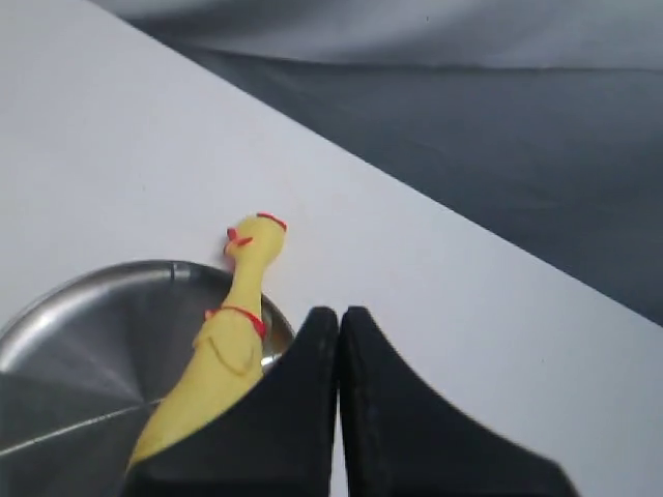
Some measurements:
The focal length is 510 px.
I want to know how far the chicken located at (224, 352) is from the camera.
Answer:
32.1 cm
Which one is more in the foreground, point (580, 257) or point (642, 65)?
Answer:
point (642, 65)
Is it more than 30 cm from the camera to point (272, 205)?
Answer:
yes
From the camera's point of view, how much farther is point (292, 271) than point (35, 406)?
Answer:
12.7 cm
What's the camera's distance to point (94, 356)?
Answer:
43.3 cm
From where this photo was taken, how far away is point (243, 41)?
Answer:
100.0 cm
